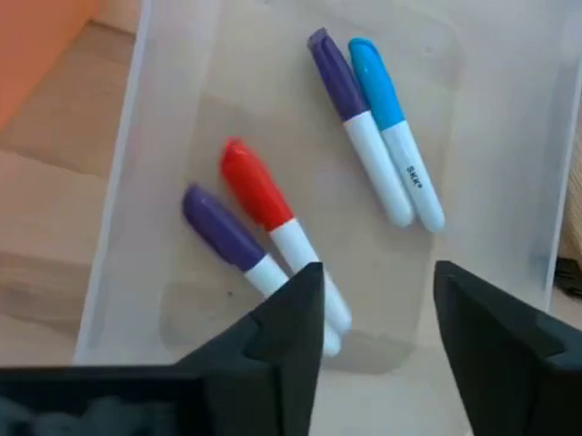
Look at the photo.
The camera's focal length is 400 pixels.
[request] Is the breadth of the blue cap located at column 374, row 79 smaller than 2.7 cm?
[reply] yes
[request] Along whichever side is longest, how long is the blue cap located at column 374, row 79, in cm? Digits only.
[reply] 3.9
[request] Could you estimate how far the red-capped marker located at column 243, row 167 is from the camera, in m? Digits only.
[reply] 0.153
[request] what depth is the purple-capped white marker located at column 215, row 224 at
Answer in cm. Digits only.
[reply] 14.9
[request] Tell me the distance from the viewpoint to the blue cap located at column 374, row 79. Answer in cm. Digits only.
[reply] 16.3
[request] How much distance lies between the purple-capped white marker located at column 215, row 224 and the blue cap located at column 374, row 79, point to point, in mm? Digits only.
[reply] 86
